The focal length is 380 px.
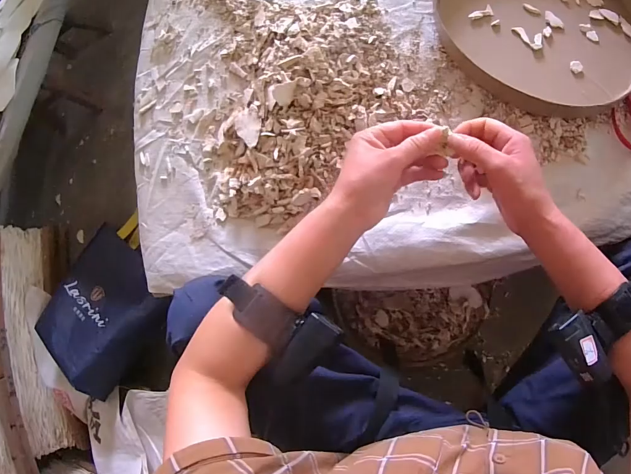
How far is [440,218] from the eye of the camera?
42.8 centimetres

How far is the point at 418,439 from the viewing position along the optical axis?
0.899 feet

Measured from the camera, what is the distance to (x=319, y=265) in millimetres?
320

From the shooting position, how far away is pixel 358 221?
1.048 ft

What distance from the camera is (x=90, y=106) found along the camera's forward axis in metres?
1.04

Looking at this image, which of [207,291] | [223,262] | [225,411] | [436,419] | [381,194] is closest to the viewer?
[225,411]

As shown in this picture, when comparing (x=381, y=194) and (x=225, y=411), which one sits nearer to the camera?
(x=225, y=411)

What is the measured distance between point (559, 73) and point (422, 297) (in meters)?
0.44

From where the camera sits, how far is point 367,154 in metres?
0.32

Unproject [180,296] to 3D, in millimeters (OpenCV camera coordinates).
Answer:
(-142, 61, 377)

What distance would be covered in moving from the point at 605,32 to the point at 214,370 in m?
0.63

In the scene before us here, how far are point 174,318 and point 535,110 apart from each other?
0.48m

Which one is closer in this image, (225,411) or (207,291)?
(225,411)

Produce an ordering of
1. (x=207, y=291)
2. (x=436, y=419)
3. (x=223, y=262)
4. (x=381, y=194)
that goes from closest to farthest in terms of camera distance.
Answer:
(x=381, y=194) < (x=207, y=291) < (x=436, y=419) < (x=223, y=262)

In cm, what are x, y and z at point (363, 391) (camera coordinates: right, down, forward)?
(5.4, 18.5, 42.6)

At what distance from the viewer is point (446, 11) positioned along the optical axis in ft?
1.41

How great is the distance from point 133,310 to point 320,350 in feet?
2.10

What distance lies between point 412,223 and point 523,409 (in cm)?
27.3

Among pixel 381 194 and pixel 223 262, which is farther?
pixel 223 262

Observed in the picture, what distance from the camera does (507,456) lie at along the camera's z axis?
241mm

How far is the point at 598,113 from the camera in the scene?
0.37 metres

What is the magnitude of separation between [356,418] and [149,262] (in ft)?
1.25

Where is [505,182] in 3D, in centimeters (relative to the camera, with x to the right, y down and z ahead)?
(15.5, -4.6, 28.3)
